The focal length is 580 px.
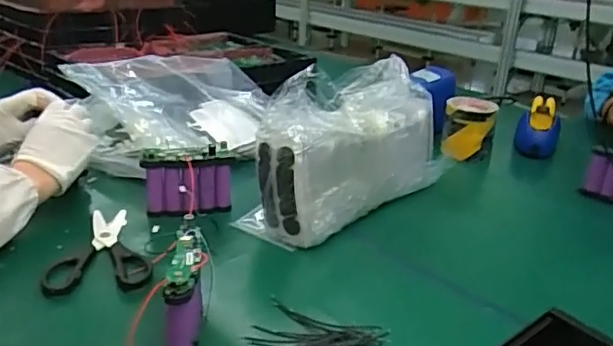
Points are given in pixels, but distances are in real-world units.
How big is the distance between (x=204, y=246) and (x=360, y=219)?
29.8 centimetres

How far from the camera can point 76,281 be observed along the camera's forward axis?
2.042 feet

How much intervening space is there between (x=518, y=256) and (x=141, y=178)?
1.957 ft

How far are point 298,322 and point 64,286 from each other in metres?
0.251

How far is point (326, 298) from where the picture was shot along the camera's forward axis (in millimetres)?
744

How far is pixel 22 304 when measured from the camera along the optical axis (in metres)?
0.592

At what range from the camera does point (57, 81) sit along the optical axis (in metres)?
1.307

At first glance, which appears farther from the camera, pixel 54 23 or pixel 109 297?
pixel 54 23

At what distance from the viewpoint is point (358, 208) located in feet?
2.552

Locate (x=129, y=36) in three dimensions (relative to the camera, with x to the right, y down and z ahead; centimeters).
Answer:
(-42.5, -32.7, 138.9)

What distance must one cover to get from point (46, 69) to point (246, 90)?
535mm

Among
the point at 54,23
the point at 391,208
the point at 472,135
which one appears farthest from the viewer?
the point at 54,23

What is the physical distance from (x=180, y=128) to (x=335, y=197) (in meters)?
0.285

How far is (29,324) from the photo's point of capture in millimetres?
563

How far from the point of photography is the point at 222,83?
3.567 feet

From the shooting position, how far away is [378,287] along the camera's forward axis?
787 mm

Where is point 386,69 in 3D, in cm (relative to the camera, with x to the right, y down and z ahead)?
(11.1, -14.3, 80.3)

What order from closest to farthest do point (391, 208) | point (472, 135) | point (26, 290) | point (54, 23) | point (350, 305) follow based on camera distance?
point (26, 290), point (350, 305), point (391, 208), point (472, 135), point (54, 23)

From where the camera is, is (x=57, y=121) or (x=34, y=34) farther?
(x=34, y=34)

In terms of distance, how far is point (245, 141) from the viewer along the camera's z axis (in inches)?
37.59

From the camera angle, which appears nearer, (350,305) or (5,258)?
(5,258)

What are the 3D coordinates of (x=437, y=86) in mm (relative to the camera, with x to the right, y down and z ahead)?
(248, -163, 1095)

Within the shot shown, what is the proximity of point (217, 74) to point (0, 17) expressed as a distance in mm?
777
